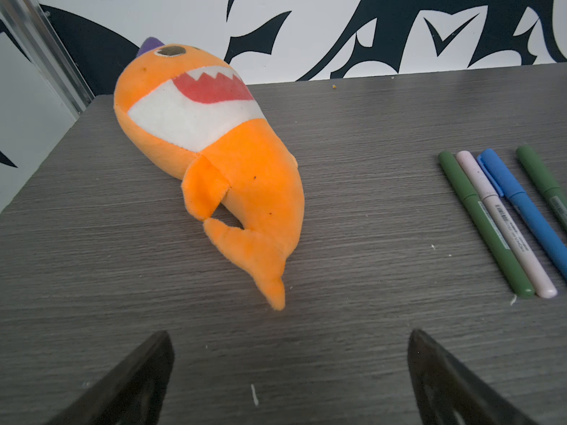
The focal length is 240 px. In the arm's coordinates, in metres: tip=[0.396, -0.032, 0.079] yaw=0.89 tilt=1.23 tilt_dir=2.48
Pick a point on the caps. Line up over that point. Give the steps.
Caps: pixel (494, 171)
Going straight down, the gripper lands at: (288, 383)
Error right in the picture ≈ 0.200 m
Error up in the picture ≈ 0.155 m
Picture right, in the arm's axes = (cos(yaw), sin(yaw)) = (cos(0.89), sin(0.89)) = (0.629, 0.777)
Picture up, in the arm's axes = (-sin(yaw), cos(yaw)) = (-0.777, 0.629)
Move = error right × picture right + error up × picture up = 0.200 × (0.629, 0.777) + 0.155 × (-0.777, 0.629) = (0.005, 0.253) m
New position = tip + move = (0.396, -0.032) + (0.005, 0.253) = (0.401, 0.221) m
Length of the move = √(0.005² + 0.253²) = 0.253 m
Lined up to begin with (within 0.02 m)? 0.253 ≥ 0.02, so no
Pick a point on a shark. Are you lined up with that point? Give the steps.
Shark: pixel (215, 157)
Going straight down, the gripper lands at: (288, 383)
Error right in the picture ≈ -0.051 m
Error up in the picture ≈ 0.123 m
Picture right, in the arm's axes = (cos(yaw), sin(yaw)) = (cos(0.89), sin(0.89)) = (0.629, 0.777)
Picture up, in the arm's axes = (-sin(yaw), cos(yaw)) = (-0.777, 0.629)
Move = error right × picture right + error up × picture up = -0.051 × (0.629, 0.777) + 0.123 × (-0.777, 0.629) = (-0.128, 0.038) m
New position = tip + move = (0.396, -0.032) + (-0.128, 0.038) = (0.268, 0.006) m
Length of the move = √((-0.128)² + 0.038²) = 0.134 m
Lined up (within 0.02 m)? 0.134 ≥ 0.02, so no
